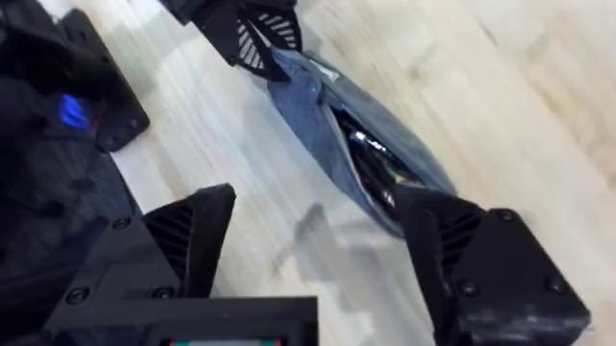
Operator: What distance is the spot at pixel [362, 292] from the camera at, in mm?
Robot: About 385 mm.
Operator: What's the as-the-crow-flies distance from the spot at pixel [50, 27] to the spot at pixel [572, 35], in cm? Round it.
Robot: About 54 cm.
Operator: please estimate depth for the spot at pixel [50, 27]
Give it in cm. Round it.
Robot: About 37 cm.
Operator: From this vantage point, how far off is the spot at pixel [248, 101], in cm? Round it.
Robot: About 43 cm.
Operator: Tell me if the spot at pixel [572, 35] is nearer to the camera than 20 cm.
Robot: No.
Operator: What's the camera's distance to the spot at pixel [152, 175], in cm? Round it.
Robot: About 45 cm.
